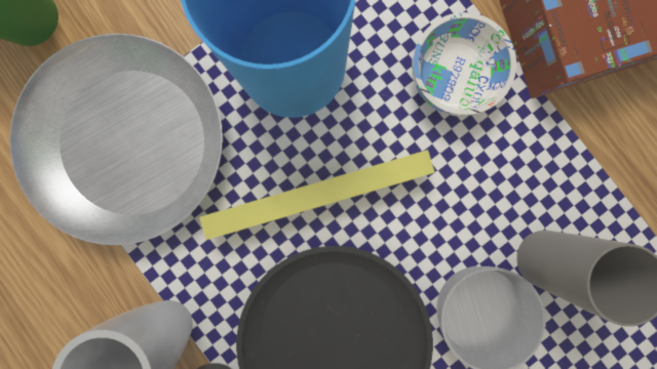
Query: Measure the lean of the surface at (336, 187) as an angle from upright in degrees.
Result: Roughly 90 deg
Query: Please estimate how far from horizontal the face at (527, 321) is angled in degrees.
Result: Roughly 77 deg
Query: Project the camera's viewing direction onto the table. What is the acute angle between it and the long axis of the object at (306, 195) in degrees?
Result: Roughly 71 deg
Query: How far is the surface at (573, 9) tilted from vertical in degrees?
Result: Roughly 90 deg
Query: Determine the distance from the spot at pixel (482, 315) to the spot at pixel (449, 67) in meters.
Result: Roughly 0.22 meters
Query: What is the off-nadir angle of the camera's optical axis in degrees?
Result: Roughly 1 deg
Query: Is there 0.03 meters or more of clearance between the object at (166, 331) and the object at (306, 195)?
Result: Yes
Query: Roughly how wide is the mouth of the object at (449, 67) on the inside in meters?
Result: Roughly 0.08 meters
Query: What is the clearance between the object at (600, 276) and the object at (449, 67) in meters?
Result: Roughly 0.12 meters
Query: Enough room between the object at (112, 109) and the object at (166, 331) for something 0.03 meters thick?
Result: Yes
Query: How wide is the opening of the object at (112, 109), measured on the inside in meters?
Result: Roughly 0.17 meters
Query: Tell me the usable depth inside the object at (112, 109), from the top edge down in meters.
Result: Roughly 0.02 meters
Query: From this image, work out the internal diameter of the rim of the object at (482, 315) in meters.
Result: Roughly 0.08 meters
